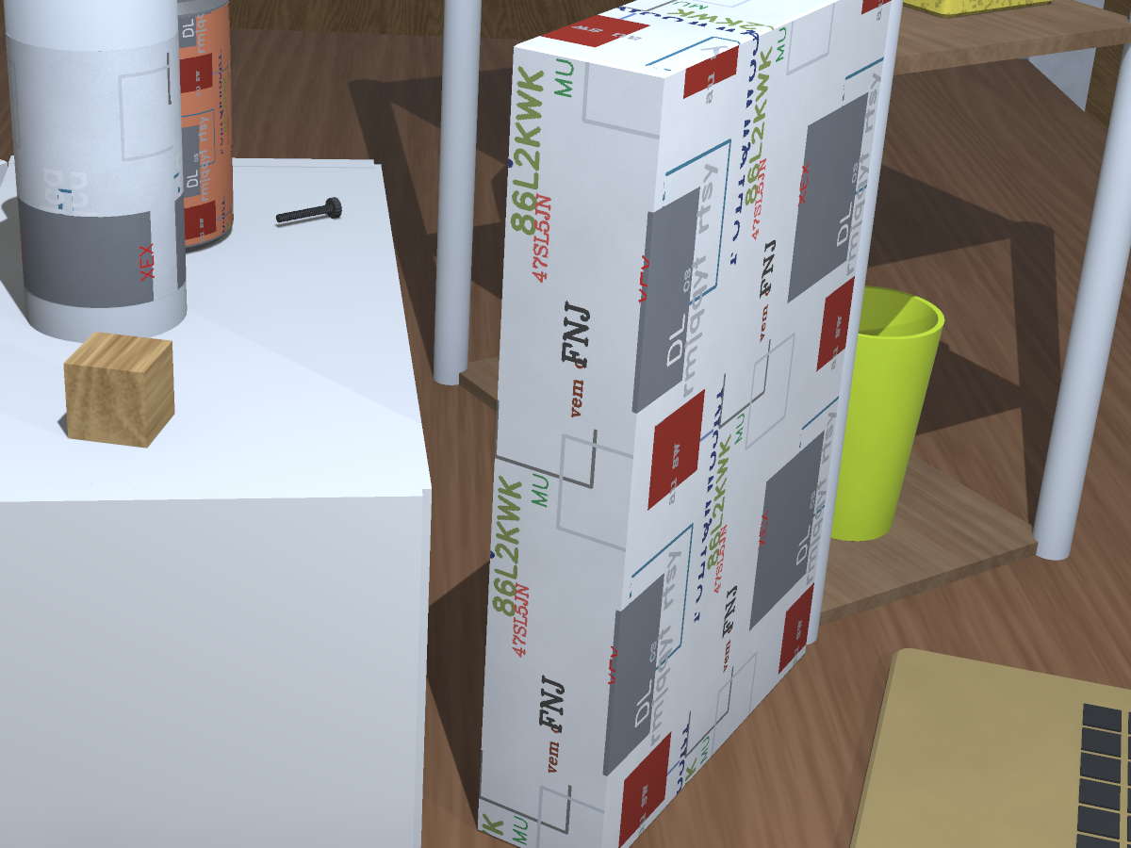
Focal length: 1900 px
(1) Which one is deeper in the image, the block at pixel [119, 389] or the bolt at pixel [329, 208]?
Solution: bolt
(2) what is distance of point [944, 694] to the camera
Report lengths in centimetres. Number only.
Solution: 82.4
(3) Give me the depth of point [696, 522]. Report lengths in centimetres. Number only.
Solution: 70.6
